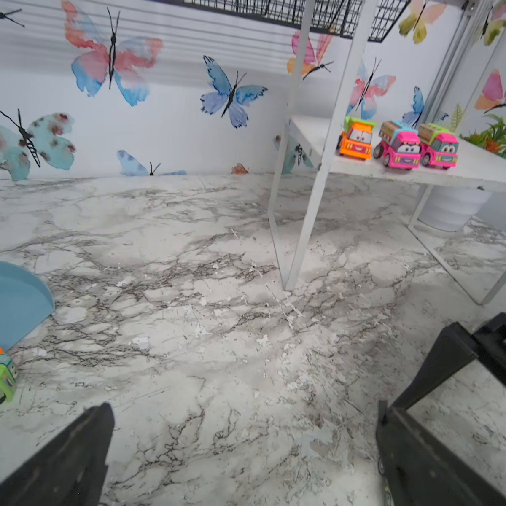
Q: How far to go forward till I'm level with the orange truck at pixel <358, 129>?
A. 620 mm
B. 231 mm
C. 379 mm
D. 1014 mm
A: B. 231 mm
Q: Does the orange truck at pixel <358, 129> lie on the left-hand or right-hand side of the gripper?
A. right
B. left
A: A. right
Q: vertical distance from gripper axis to the orange truck at pixel <358, 129> (gripper frame)?
A. down 68 mm
B. up 68 mm
A: B. up 68 mm
